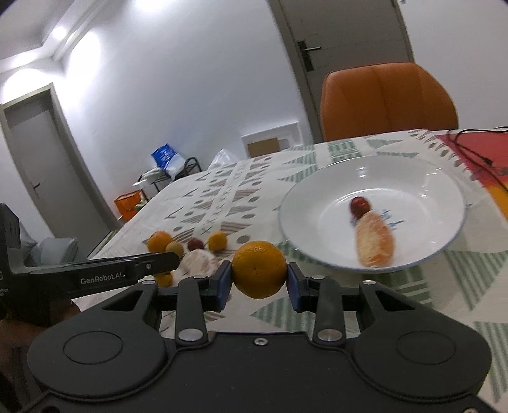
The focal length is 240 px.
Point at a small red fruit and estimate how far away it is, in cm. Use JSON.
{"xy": [360, 205], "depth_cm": 25.0}
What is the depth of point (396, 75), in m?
0.60
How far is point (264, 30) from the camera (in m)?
1.31
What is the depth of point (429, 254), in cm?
14.4
